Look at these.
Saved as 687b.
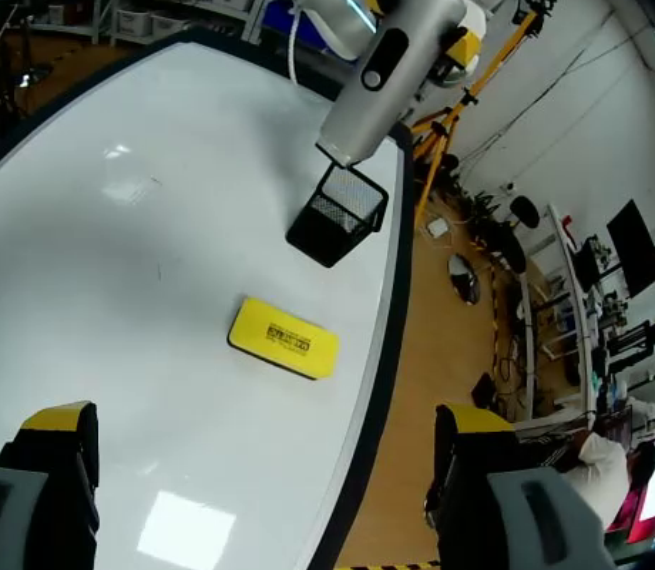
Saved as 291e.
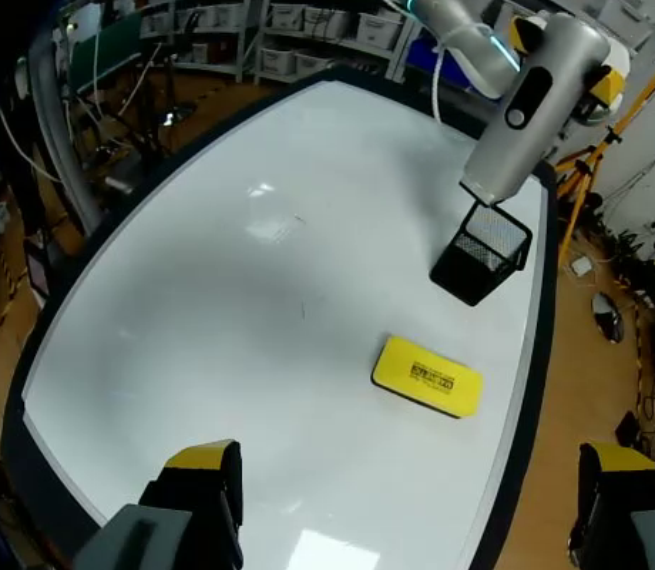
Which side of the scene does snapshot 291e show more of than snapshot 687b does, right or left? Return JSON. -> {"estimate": "left"}
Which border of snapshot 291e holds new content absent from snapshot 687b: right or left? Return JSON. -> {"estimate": "left"}
